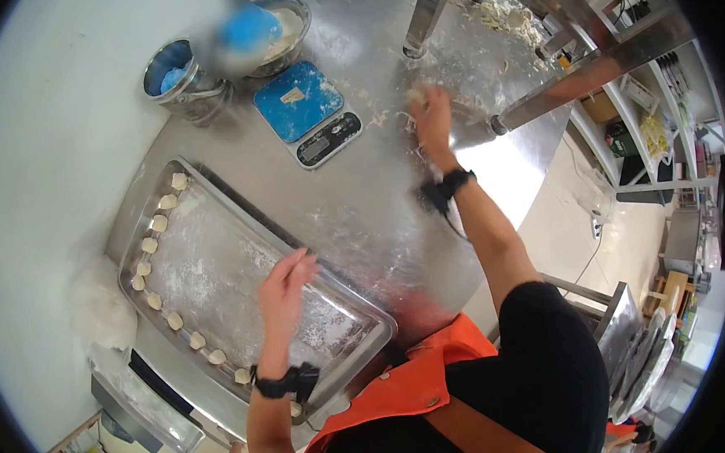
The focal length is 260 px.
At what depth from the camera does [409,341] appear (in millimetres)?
497

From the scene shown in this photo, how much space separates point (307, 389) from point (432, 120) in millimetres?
483

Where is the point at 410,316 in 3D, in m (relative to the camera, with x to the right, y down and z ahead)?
(0.099, 0.183, 0.493)

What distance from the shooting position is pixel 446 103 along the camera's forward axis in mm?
411

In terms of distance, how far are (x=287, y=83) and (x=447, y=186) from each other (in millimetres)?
355

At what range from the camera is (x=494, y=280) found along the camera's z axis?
0.32m

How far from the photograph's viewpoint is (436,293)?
1.631 ft

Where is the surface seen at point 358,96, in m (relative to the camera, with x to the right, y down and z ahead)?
(-0.004, -0.259, 0.464)

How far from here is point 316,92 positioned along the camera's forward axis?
42.6cm

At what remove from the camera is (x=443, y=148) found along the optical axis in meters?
0.42

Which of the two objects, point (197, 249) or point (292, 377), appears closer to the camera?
point (292, 377)

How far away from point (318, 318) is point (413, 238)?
0.24 m

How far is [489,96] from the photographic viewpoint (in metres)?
0.48

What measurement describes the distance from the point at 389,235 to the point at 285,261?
21.6 cm

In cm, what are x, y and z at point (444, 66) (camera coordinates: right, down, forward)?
(18.9, -35.3, 46.9)

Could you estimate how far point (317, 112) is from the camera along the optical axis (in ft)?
1.42

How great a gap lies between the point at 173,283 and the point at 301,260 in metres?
0.36

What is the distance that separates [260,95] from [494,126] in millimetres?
496

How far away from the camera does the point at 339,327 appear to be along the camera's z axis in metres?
0.48

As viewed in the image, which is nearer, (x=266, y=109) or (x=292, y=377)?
(x=292, y=377)
